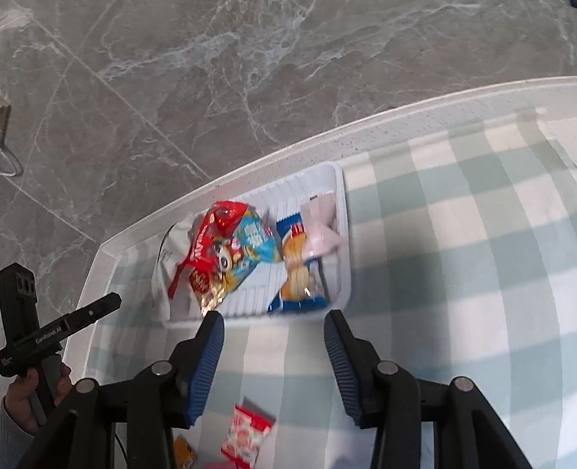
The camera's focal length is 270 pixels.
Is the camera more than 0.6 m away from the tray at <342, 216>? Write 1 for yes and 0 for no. 0
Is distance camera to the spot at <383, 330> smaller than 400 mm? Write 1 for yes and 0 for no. 1
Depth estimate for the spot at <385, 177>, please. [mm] I'd estimate 290 mm.
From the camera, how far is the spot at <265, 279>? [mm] 300 mm, roughly.
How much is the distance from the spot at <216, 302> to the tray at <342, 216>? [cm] 18.3 cm or so.
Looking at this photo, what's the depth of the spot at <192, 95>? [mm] Close to 267 mm.
